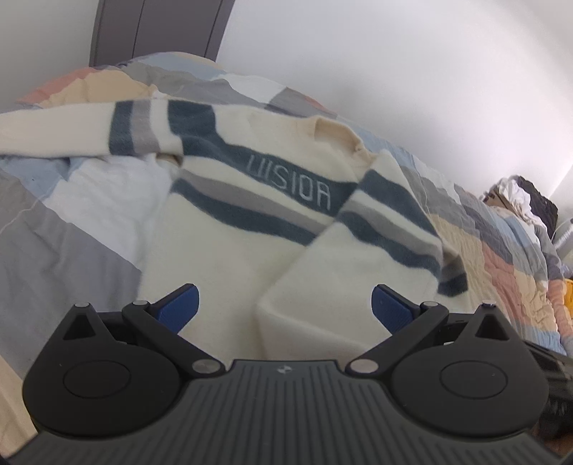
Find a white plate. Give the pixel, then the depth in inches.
White plate not found

I need to know which is nearer the camera, the point at (164, 133) or the point at (416, 116).
The point at (164, 133)

Can you tell how far the point at (365, 112) is from the camera? In inches, please.
43.6 inches

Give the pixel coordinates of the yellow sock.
No yellow sock in this image

Find the cream sweater. Give the pixel, then the depth in inches.
(251, 200), 12.2 inches

Where in the image can you see the patchwork quilt?
(72, 250)

